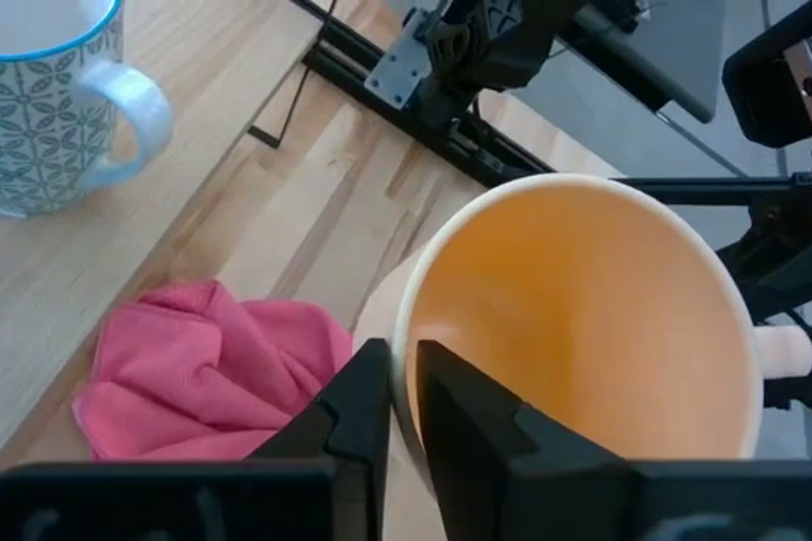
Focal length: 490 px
Someone told to hand over the left one of the white patterned mug at x=5, y=83 and the orange mug at x=570, y=286, as seen in this photo, gives the white patterned mug at x=5, y=83. Was that wrong? Return JSON.
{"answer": "no"}

Suppose the pink cloth at x=212, y=362 and a cup placed at the exact middle of the image trade positions. Which way does the cup travel, left or right? Return JSON.
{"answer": "left"}

Suppose the white patterned mug at x=5, y=83 stays put and the gripper edges left from the camera's view. Does the gap between them shrink? Return JSON.
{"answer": "yes"}

If the image is covered over from the top downward, is the orange mug at x=570, y=286 hidden before the white patterned mug at x=5, y=83? Return JSON.
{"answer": "no"}

Which half of the photo, left or right, would you crop off to get rid of the orange mug at x=570, y=286? Return JSON.
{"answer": "right"}

